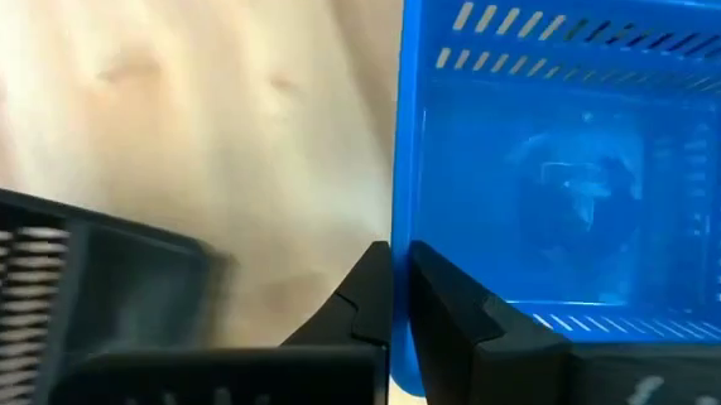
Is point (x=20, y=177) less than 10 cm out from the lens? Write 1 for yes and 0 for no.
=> 0
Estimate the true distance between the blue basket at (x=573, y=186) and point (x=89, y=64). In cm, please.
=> 23.9 cm.
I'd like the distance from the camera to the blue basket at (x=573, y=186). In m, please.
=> 0.175 m.
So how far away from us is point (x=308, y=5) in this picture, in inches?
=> 7.6 in.
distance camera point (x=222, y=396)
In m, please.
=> 0.036 m.
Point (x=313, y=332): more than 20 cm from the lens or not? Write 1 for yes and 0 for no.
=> 0
